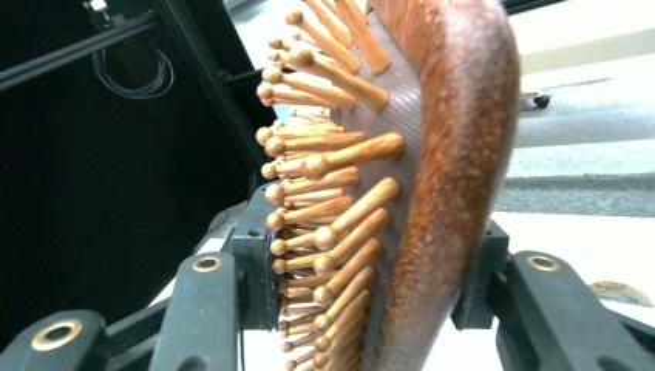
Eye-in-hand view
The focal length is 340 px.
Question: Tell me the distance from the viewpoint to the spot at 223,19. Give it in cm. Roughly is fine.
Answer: About 126 cm from the camera.

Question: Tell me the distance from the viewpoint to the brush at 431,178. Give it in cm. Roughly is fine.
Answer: About 5 cm from the camera.

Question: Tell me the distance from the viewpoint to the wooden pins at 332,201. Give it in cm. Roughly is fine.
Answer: About 8 cm from the camera.

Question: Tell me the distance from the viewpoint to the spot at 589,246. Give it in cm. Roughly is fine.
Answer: About 34 cm from the camera.

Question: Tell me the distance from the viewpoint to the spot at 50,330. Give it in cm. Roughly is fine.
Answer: About 6 cm from the camera.

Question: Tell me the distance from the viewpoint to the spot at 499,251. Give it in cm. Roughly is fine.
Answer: About 8 cm from the camera.

